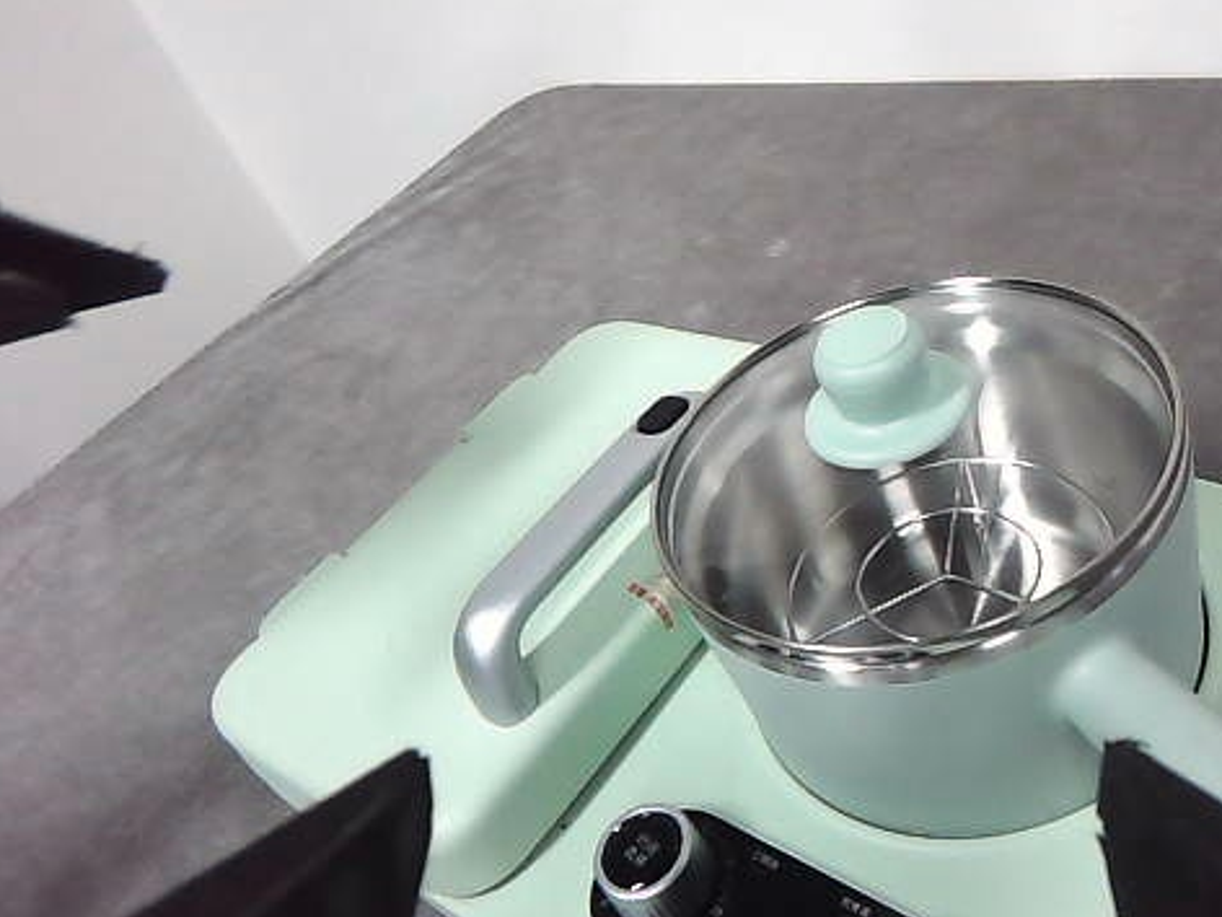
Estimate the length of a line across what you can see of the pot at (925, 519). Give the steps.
Actual span ≈ 14.2 cm
Opposite edges: (859, 818), (1192, 474)
Span in pixels = √((1192 - 859)² + (818 - 474)²) = 479 px
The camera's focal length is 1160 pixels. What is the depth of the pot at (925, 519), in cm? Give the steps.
Depth = focal length × actual span / span in pixels = 1160 × 14.2 / 479 = 34.4 cm
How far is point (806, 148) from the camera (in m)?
0.835
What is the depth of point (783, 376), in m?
0.391
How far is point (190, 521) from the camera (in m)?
0.736
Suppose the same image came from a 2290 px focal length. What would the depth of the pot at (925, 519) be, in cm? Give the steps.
Depth = focal length × actual span / span in pixels = 2290 × 14.2 / 479 = 67.9 cm
